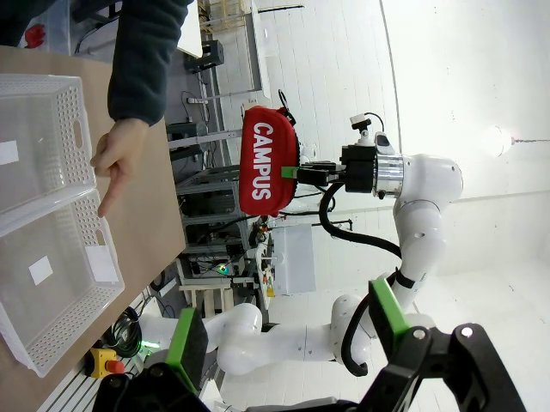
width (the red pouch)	108 millimeters
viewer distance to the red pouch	568 millimeters
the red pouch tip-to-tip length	203 millimeters
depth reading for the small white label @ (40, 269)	425 millimeters
